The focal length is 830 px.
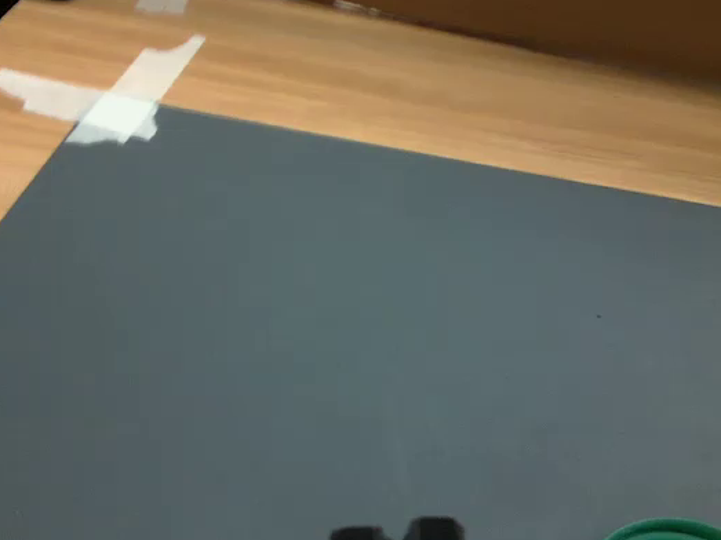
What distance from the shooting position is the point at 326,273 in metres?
0.400

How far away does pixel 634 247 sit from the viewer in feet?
1.404

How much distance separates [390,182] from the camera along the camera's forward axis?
17.75 inches

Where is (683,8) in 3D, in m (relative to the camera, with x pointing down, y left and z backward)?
(-0.159, -0.196, -0.514)

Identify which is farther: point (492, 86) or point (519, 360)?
point (492, 86)

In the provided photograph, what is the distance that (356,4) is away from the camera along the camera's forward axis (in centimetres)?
58.0

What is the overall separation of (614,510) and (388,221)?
178 mm

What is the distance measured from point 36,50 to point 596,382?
384 mm

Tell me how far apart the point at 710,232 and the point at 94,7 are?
0.409 m

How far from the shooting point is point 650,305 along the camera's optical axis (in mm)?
400

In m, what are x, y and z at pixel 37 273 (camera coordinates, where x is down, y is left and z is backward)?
(0.002, 0.148, -0.387)

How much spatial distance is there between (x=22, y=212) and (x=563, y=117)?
309 mm

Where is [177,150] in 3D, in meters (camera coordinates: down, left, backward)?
(-0.065, 0.100, -0.458)

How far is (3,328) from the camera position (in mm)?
363

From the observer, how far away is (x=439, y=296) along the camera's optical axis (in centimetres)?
39.4

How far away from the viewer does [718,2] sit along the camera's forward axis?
0.504m

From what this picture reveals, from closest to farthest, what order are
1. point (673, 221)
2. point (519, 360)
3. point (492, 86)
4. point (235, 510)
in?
point (235, 510)
point (519, 360)
point (673, 221)
point (492, 86)

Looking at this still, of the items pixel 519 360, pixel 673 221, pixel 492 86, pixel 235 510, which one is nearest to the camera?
pixel 235 510

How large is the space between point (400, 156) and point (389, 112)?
4.3cm

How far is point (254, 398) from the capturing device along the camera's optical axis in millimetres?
347

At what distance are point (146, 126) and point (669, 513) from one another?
1.083ft

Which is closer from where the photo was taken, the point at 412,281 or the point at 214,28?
the point at 412,281

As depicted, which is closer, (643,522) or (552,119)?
(643,522)
